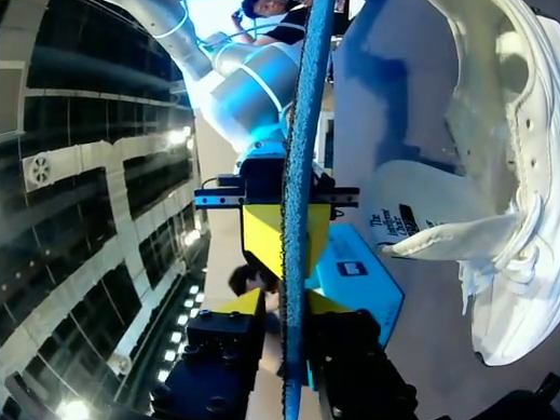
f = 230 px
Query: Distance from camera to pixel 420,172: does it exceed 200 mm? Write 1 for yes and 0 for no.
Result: 0
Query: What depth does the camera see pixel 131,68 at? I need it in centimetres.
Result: 368.3 cm.
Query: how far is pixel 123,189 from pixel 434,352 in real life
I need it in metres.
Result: 5.411 m.
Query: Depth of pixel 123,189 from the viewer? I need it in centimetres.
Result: 415.8 cm.
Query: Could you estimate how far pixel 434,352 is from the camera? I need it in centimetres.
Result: 21.6 cm.
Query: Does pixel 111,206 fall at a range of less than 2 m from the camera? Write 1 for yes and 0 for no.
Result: 0
